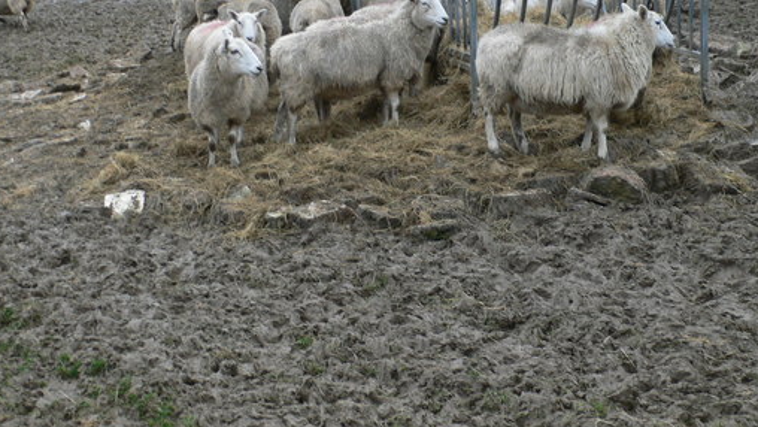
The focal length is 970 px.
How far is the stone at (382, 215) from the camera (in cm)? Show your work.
Edges: (356, 212), (402, 220)
Physical span: about 33.5 cm
Apparent span = sqrt((402 - 356)^2 + (220 - 212)^2) = 47 px
Distance = focal length * physical span / apparent span = 970 * 33.5 / 47 = 691.4 cm
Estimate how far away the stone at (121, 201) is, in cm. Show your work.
Edges: (103, 206), (145, 199)
Physical span: about 33.2 cm
Apparent span = sqrt((145 - 103)^2 + (206 - 199)^2) = 43 px
Distance = focal length * physical span / apparent span = 970 * 33.2 / 43 = 748.9 cm
